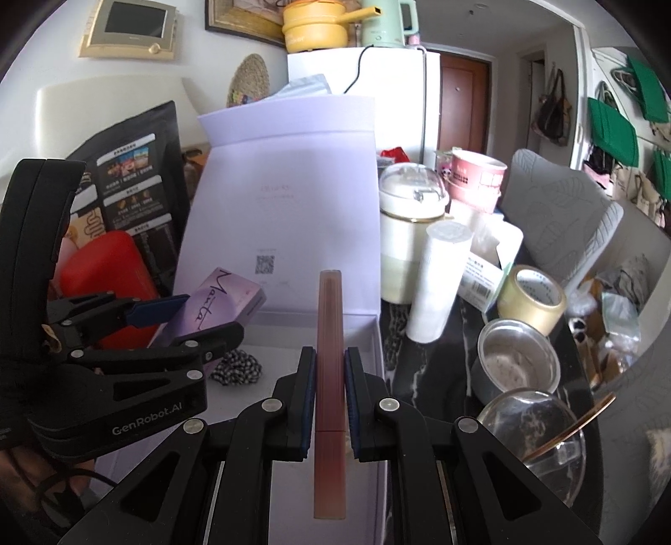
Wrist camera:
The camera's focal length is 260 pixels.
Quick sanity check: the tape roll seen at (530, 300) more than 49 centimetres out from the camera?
nope
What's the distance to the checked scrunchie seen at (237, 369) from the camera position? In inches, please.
8.8 inches
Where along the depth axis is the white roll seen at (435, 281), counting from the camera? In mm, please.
223 millimetres
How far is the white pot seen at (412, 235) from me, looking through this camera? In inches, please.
9.8 inches
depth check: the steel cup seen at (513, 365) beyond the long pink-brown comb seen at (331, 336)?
yep
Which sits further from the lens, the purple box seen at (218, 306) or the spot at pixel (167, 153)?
the spot at pixel (167, 153)
